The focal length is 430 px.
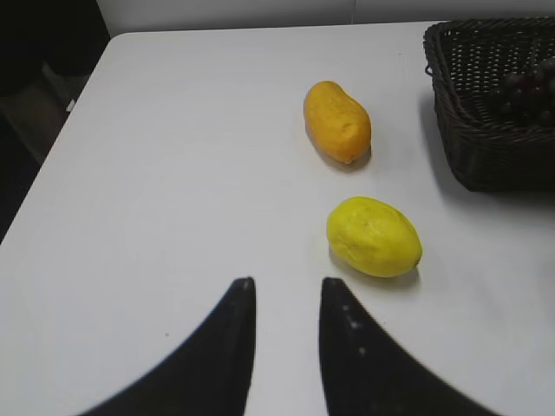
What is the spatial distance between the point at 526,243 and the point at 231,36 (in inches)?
18.24

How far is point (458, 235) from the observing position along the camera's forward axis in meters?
0.381

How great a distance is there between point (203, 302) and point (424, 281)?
18.4cm

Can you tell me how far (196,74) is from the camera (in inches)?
22.30

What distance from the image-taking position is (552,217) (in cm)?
38.8

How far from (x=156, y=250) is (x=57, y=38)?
1.969 ft

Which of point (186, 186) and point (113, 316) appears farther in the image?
point (186, 186)

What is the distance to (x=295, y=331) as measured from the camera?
336 millimetres

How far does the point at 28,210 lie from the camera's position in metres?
0.434

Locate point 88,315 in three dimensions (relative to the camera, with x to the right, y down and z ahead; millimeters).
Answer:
(-156, 100, 356)

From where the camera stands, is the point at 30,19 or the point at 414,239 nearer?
the point at 414,239

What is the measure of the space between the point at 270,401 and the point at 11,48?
0.786 metres

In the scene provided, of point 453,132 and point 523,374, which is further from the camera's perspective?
point 453,132

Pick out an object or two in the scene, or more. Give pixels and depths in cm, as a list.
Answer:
- basket [486,148]: 35.2 cm

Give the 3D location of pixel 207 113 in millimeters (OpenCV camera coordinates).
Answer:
(-84, -97, 514)

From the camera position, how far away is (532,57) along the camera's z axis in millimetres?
470

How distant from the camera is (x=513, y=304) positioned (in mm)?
338

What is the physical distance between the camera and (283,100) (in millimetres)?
519
